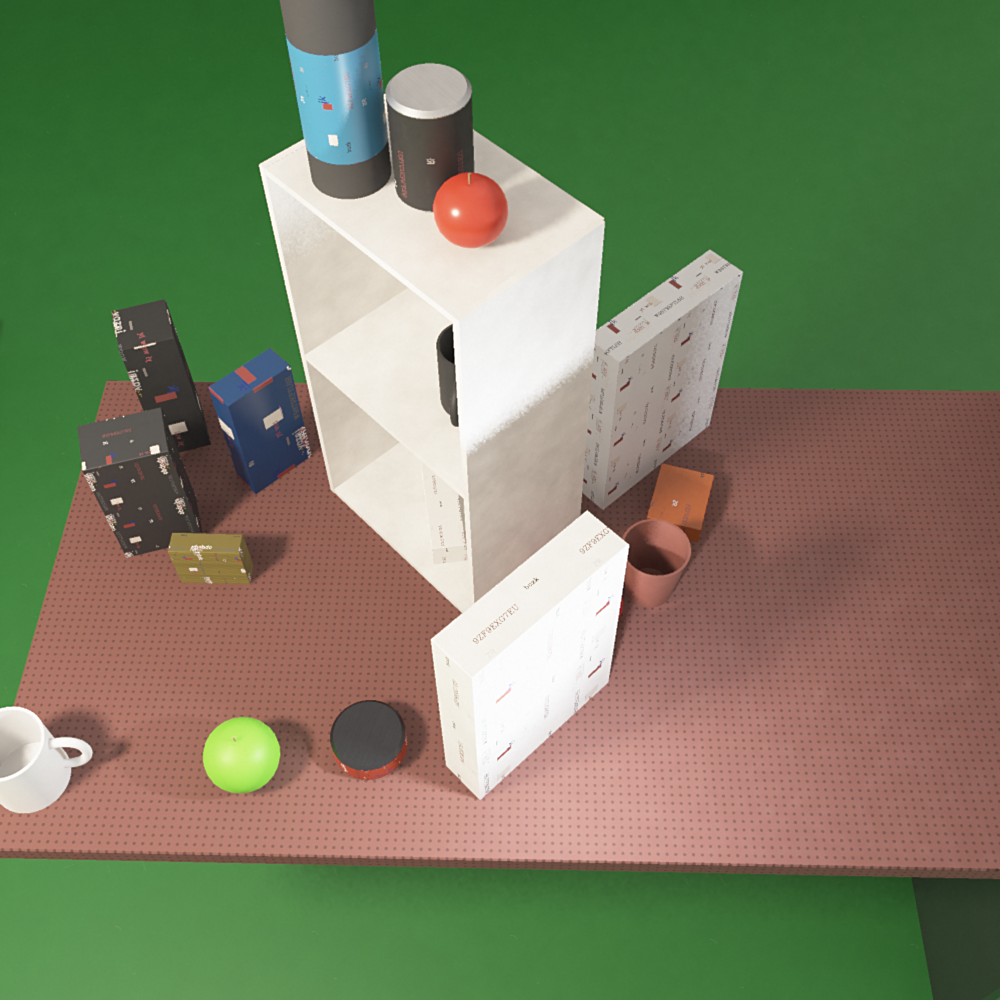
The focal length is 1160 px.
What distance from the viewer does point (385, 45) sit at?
11.136 feet

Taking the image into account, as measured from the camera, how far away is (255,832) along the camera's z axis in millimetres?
1275

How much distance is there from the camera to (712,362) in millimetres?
1466

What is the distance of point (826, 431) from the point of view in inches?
62.52

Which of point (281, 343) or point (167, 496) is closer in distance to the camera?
point (167, 496)

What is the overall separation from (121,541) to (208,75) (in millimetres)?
2284

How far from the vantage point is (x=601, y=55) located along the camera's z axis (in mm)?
3357

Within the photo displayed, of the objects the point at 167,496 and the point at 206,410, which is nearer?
the point at 167,496

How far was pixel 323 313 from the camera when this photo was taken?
1295 millimetres

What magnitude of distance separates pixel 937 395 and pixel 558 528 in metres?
0.60

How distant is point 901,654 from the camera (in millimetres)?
1392

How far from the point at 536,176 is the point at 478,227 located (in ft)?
0.43

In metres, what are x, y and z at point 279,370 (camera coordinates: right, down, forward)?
(-0.268, -0.158, 1.417)

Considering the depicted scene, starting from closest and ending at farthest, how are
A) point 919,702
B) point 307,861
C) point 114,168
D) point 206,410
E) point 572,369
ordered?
point 572,369, point 307,861, point 919,702, point 206,410, point 114,168

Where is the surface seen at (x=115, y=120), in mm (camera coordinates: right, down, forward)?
(-1059, -1045, 3206)

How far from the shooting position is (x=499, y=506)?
4.142 feet

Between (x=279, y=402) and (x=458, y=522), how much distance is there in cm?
26.9

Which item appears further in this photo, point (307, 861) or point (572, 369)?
point (307, 861)

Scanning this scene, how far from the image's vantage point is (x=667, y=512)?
1477 millimetres

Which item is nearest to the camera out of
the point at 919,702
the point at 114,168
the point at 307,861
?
the point at 307,861

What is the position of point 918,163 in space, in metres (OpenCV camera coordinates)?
(1.104, -0.888, 3.071)

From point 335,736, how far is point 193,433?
1.608ft

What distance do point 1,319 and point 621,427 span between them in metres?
1.95
